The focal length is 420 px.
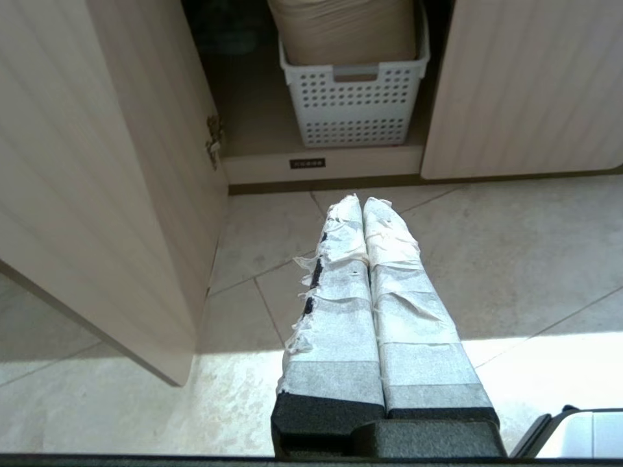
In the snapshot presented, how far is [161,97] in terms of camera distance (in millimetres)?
596

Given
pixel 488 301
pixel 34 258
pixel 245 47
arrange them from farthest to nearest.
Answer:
pixel 245 47
pixel 488 301
pixel 34 258

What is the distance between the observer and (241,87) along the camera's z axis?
1024 mm

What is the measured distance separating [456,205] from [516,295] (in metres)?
0.224

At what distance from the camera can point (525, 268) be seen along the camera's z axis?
0.791 meters

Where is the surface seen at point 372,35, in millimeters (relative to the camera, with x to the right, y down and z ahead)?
(104, -333, 711)

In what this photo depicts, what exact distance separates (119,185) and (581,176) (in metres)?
0.910

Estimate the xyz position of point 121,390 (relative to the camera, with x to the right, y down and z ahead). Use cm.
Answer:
(-32.6, 26.9, 72.9)

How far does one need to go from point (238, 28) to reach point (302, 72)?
476 millimetres

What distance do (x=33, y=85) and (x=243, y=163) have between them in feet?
1.614

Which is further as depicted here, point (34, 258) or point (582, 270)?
point (582, 270)

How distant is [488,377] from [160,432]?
547 millimetres

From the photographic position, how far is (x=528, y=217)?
85.4 cm

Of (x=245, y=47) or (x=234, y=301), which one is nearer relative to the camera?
(x=234, y=301)

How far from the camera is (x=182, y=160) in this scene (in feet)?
2.191

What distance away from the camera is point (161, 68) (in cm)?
60.2

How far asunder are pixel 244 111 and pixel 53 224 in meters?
0.634

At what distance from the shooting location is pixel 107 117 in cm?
47.5

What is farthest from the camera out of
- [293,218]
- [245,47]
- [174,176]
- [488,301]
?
[245,47]

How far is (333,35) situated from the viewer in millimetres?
701

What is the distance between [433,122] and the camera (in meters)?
0.740

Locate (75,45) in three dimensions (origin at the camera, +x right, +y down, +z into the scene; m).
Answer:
(-0.232, -0.185, 0.423)

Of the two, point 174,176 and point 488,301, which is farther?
point 488,301
